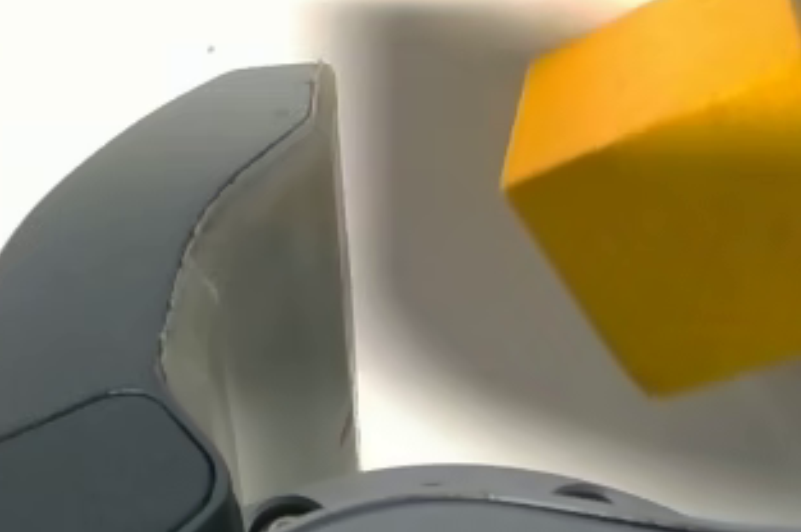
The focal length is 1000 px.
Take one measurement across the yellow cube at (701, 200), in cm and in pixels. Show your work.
Real size ≈ 5.3 cm
Edges: (615, 22), (777, 358)
Apparent size = sqrt((777 - 615)^2 + (358 - 22)^2) = 373 px
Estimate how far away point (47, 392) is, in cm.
7.8
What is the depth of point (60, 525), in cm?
6.8
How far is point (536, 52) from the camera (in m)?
0.162
